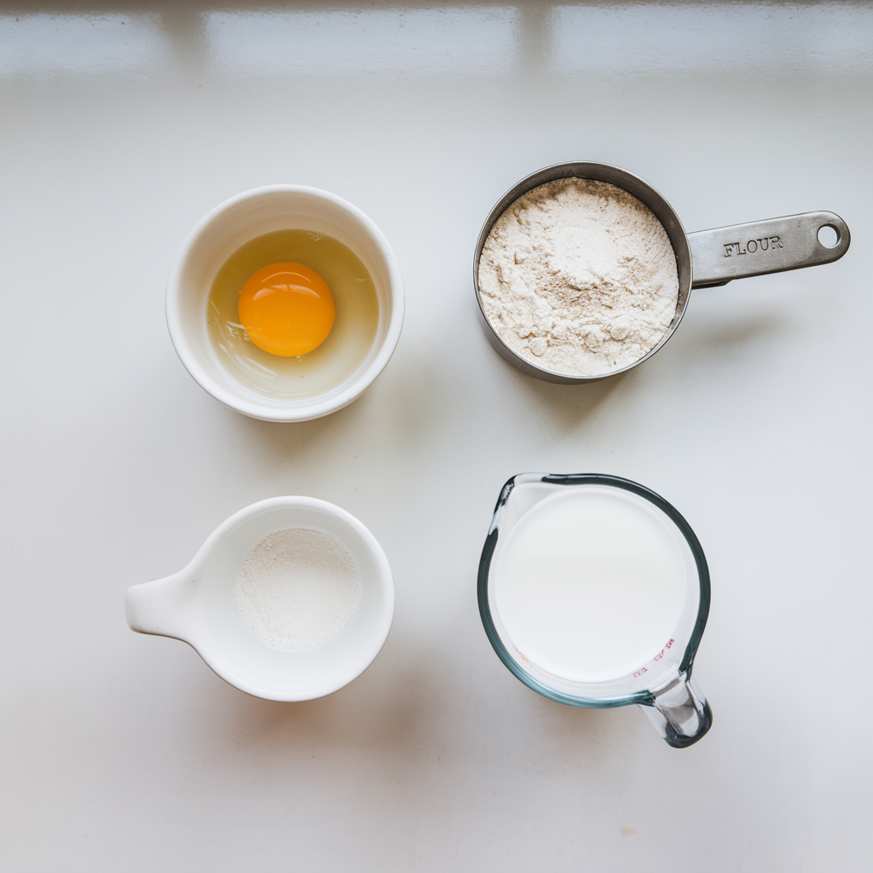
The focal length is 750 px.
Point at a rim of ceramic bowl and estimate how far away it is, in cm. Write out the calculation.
Position in the image: (254, 404)
Edges: (167, 326), (404, 304)
Apparent size = sqrt((404 - 167)**2 + (326 - 304)**2) = 238 px
Real size ~ 8.7 cm
Depth = focal length * real size / apparent size = 750 * 8.7 / 238 = 27.4 cm
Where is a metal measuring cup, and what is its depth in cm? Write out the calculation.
Position in the image: (688, 250)
Edges: (473, 270), (847, 234)
Apparent size = sqrt((847 - 473)**2 + (270 - 234)**2) = 376 px
Real size ~ 15.2 cm
Depth = focal length * real size / apparent size = 750 * 15.2 / 376 = 30.3 cm
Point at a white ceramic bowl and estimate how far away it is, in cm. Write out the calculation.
Position in the image: (225, 627)
Edges: (129, 607), (393, 602)
Apparent size = sqrt((393 - 129)**2 + (607 - 602)**2) = 264 px
Real size ~ 10.3 cm
Depth = focal length * real size / apparent size = 750 * 10.3 / 264 = 29.3 cm
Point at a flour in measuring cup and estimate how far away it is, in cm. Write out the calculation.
Position in the image: (578, 278)
Edges: (494, 223), (665, 332)
Apparent size = sqrt((665 - 494)**2 + (332 - 223)**2) = 203 px
Real size ~ 8.3 cm
Depth = focal length * real size / apparent size = 750 * 8.3 / 203 = 30.7 cm
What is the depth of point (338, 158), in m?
0.335
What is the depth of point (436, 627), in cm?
33.1
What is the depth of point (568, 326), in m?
0.302
